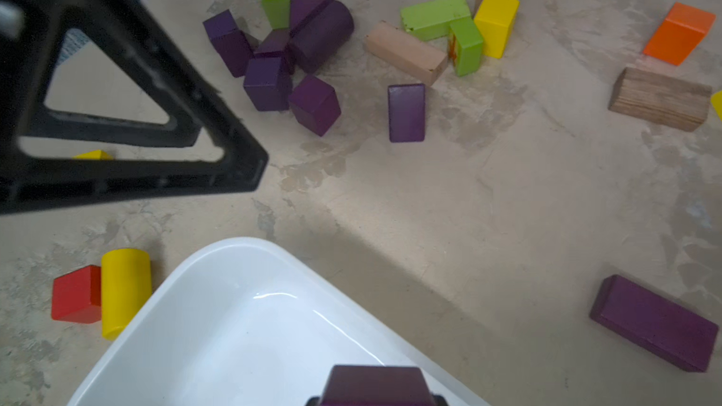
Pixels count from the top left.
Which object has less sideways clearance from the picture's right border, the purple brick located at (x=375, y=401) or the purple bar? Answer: The purple bar.
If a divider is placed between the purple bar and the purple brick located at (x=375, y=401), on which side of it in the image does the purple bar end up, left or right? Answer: Right.
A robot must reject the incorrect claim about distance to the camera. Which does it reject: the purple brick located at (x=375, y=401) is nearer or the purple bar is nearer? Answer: The purple bar is nearer.
